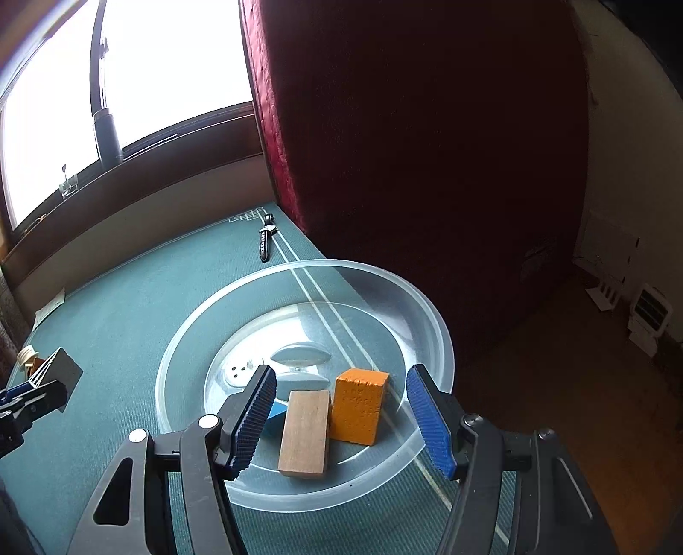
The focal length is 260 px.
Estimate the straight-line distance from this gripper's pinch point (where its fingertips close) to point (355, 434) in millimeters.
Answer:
54

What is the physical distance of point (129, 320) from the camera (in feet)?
0.946

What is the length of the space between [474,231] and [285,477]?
0.677 meters

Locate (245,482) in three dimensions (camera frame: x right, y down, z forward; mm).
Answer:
(-64, 119, 133)

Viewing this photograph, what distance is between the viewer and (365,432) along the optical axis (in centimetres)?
15.0

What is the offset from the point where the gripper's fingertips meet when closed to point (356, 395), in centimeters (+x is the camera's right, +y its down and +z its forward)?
(0.7, 2.2, 2.6)

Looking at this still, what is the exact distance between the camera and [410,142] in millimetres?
424

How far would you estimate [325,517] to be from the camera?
115 mm

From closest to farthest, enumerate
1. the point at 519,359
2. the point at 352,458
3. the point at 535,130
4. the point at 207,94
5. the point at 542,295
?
the point at 352,458 → the point at 207,94 → the point at 535,130 → the point at 519,359 → the point at 542,295

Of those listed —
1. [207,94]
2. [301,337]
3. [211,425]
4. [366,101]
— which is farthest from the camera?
[207,94]

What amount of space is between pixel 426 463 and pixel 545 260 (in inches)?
48.23

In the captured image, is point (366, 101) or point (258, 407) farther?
point (366, 101)

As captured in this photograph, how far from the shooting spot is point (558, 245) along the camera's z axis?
0.960 meters

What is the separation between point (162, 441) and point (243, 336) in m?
0.182

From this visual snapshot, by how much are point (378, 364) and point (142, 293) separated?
388 mm

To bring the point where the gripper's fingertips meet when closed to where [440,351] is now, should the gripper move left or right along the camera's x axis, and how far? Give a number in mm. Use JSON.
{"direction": "right", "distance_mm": 63}

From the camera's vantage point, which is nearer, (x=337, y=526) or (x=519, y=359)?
(x=337, y=526)

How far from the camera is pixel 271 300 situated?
27.7 cm

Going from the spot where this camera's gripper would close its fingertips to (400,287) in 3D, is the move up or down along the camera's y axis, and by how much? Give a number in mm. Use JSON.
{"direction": "up", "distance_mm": 48}

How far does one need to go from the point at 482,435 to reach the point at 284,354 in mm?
179

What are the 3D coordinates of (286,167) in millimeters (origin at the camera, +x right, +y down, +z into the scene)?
(-95, -222, 395)

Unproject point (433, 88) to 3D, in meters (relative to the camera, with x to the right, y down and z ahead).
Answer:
(0.182, -0.426, 0.377)

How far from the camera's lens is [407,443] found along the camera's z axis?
0.386ft

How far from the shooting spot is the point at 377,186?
447 mm

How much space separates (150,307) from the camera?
0.306m

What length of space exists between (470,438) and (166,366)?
21.4 cm

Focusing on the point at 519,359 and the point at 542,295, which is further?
the point at 542,295
